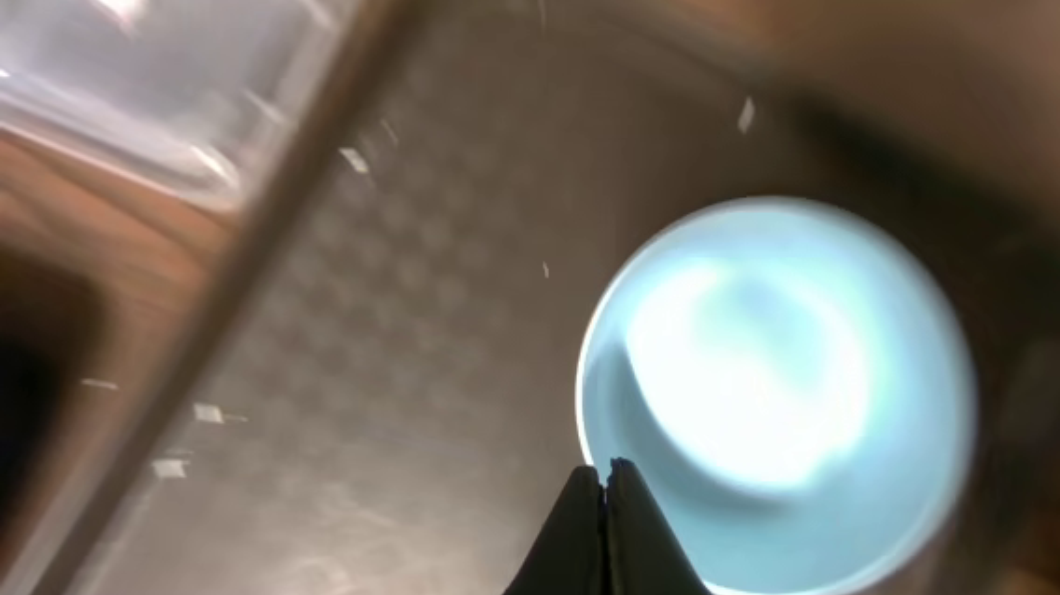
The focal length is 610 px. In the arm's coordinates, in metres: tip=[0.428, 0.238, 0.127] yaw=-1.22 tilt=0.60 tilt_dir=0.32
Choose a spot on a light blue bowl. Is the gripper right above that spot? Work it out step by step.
Light blue bowl: pixel (777, 375)
Going straight down, the gripper lands at: (585, 446)
Offset right in the picture ≈ 0.073 m
Offset up in the picture ≈ 0.025 m
Picture right, in the arm's axes = (cos(yaw), sin(yaw)) = (cos(-1.22), sin(-1.22)) = (0.344, -0.939)
Picture up, in the arm's axes = (-sin(yaw), cos(yaw)) = (0.939, 0.344)
Move = offset right * picture right + offset up * picture up = 0.073 * (0.344, -0.939) + 0.025 * (0.939, 0.344) = (0.049, -0.060) m
Goal = tip + move = (0.428, 0.238) + (0.049, -0.060) = (0.477, 0.178) m
Distance to move = sqrt(0.049^2 + (-0.060)^2) = 0.077 m
Lined up (within 0.02 m)? 0.077 >= 0.02, so no
